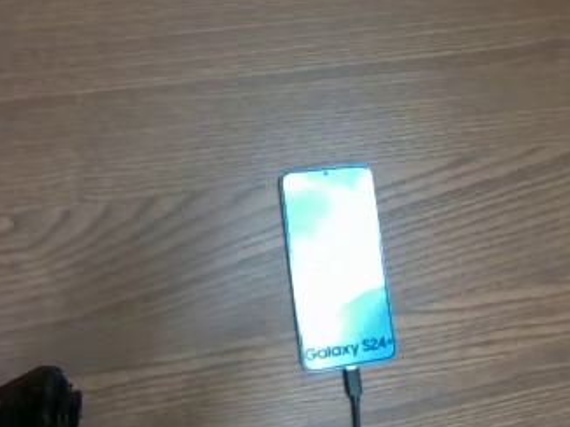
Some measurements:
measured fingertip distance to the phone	364 mm.
